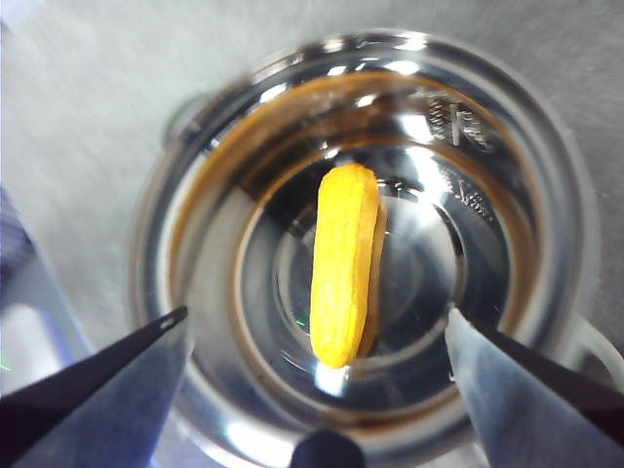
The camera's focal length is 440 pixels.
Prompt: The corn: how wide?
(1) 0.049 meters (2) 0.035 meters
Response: (2)

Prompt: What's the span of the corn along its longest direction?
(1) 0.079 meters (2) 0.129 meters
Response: (2)

